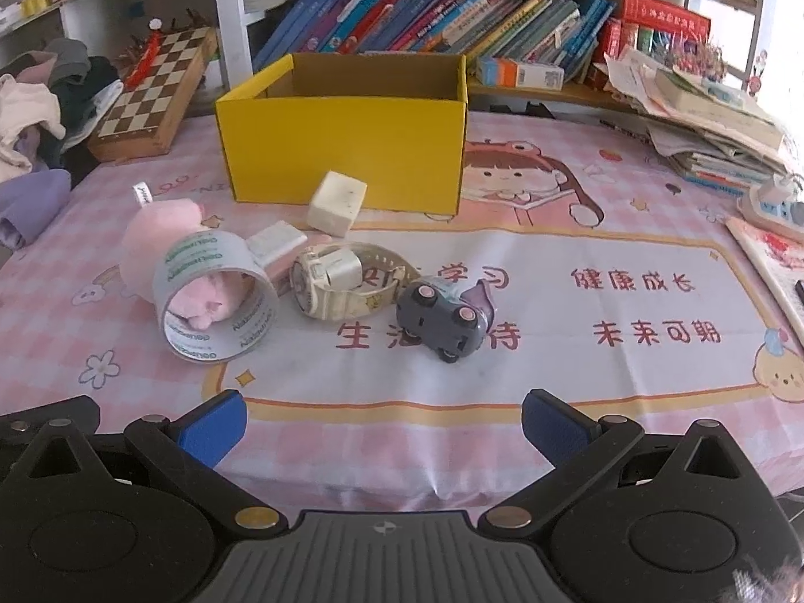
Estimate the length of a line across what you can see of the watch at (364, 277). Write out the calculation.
Physical span: about 9.5 cm
Edges: (291, 287), (417, 271)
Apparent span = sqrt((417 - 291)^2 + (287 - 271)^2) = 127 px
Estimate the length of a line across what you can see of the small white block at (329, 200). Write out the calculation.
Physical span: about 4.3 cm
Edges: (314, 194), (358, 213)
Apparent span = sqrt((358 - 314)^2 + (213 - 194)^2) = 48 px
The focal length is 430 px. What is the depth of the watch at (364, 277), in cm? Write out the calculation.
Depth = focal length * physical span / apparent span = 430 * 9.5 / 127 = 32.2 cm
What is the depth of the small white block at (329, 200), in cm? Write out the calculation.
Depth = focal length * physical span / apparent span = 430 * 4.3 / 48 = 38.5 cm
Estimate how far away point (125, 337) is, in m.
0.305
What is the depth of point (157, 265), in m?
0.259
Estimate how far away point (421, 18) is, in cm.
61.9
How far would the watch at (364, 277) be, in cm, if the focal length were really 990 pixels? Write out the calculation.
Depth = focal length * physical span / apparent span = 990 * 9.5 / 127 = 74.1 cm
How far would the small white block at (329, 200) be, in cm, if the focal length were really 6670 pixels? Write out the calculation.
Depth = focal length * physical span / apparent span = 6670 * 4.3 / 48 = 597.5 cm
